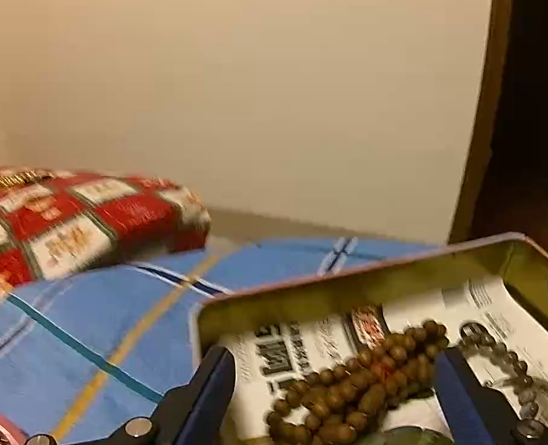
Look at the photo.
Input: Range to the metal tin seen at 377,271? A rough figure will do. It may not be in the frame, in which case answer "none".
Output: ~186 millimetres.
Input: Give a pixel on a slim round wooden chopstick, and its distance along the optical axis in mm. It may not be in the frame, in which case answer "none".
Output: none
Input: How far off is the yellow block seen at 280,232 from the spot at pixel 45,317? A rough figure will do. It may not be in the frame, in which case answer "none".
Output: none
